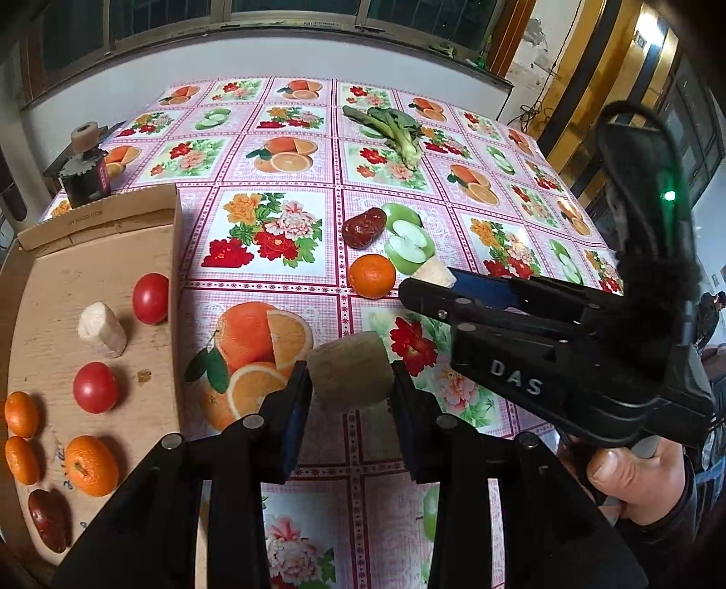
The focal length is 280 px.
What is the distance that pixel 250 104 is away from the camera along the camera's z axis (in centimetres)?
36.2

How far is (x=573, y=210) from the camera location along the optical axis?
387 mm

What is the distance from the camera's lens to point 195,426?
13.2cm

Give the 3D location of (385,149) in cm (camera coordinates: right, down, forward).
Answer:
(4.8, -19.7, 33.4)

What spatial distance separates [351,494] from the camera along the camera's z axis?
13.0cm

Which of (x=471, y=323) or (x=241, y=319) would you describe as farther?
(x=241, y=319)

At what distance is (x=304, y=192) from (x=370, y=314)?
0.138m

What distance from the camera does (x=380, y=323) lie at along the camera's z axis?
0.635ft

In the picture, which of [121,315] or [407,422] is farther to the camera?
[121,315]

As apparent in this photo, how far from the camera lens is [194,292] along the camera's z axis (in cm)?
17.9

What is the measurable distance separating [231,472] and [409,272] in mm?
198

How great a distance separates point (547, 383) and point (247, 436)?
0.295ft

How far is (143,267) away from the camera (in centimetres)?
17.4

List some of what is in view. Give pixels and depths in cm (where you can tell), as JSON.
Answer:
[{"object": "cardboard tray", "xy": [175, 290]}, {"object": "leafy green vegetable", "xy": [390, 129], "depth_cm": 33.6}, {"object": "fruit-print tablecloth", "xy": [268, 236], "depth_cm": 21.7}, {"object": "dark red date", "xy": [363, 227], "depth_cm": 20.8}]

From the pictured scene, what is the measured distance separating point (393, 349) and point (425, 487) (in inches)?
3.77

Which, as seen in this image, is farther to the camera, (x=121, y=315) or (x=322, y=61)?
(x=322, y=61)

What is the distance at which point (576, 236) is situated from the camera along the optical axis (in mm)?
338

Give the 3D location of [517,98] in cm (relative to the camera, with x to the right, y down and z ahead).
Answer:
(86.2, -101.6, 95.8)
